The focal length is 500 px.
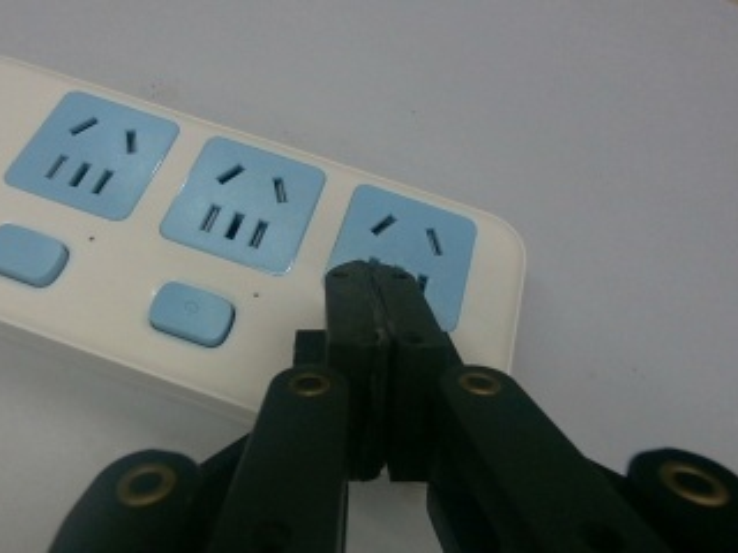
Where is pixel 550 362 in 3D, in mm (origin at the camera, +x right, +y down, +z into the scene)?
(53, 26, 155)

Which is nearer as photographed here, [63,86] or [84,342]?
[84,342]

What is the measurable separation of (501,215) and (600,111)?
0.234 feet

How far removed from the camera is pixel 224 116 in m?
0.17

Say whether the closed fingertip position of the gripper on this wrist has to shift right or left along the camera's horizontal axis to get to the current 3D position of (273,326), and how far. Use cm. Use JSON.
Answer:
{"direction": "left", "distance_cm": 2.0}

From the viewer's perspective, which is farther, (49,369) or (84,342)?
(49,369)

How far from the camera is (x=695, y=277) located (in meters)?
0.18

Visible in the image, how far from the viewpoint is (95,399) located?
0.12m

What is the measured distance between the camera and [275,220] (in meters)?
0.12

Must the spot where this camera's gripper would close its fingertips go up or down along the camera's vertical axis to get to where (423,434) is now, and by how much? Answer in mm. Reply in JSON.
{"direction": "down", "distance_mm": 18}

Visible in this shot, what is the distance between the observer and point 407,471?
79mm

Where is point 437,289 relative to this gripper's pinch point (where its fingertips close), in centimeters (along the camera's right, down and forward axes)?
(1.8, -0.3, 1.3)

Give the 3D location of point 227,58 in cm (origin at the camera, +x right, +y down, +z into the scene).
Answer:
(-5.4, -8.2, 18.5)

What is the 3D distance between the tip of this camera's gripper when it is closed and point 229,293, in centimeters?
3.1

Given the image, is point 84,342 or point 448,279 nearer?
point 84,342

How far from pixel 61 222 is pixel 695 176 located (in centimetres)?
21.6

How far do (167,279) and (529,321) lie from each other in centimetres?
10.8

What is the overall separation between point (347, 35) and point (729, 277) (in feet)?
0.54

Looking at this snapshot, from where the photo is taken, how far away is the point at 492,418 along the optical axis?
0.07m

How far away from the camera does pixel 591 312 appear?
0.17 meters

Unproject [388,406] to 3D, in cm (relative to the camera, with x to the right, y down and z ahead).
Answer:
(0.3, 2.0, 7.9)

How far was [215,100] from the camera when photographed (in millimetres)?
175

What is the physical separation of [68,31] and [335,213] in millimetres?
137

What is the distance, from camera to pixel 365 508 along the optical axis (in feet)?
0.42

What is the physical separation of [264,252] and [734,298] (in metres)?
0.16
